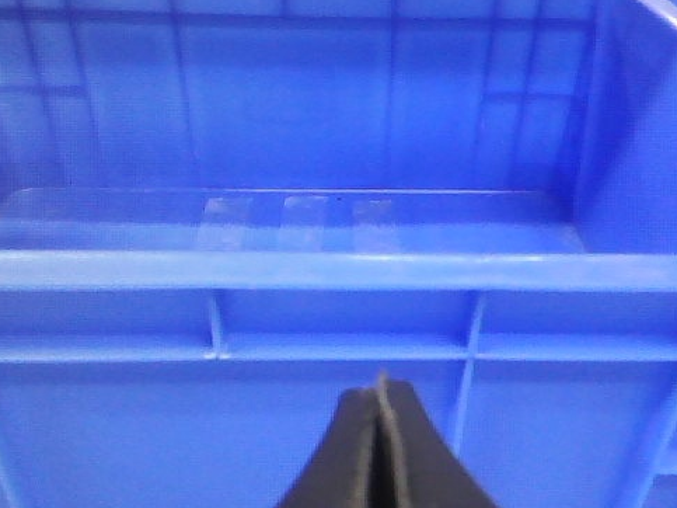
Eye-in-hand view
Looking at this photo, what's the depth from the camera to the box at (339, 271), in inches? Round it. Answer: 7 in.
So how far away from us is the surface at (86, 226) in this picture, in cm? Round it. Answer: 45 cm.
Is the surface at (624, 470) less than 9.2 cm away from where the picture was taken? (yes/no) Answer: No.
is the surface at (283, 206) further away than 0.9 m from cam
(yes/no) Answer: No.
